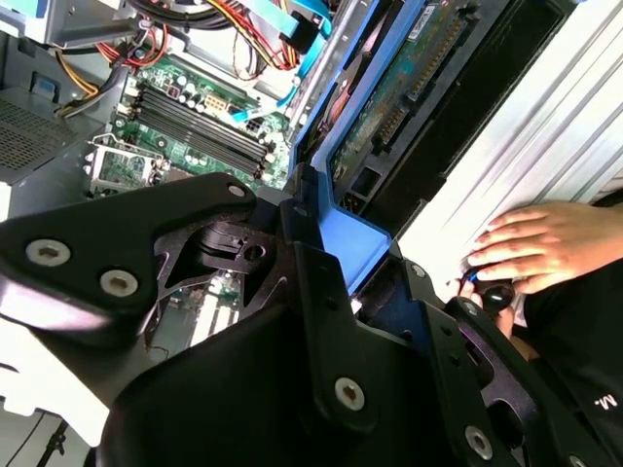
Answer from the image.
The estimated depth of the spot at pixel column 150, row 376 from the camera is 6 cm.
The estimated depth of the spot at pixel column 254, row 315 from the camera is 8 cm.
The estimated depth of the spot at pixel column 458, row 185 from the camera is 44 cm.
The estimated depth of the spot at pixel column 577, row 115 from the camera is 40 cm.
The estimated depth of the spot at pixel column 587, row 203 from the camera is 46 cm.
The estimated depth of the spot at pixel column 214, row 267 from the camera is 11 cm.
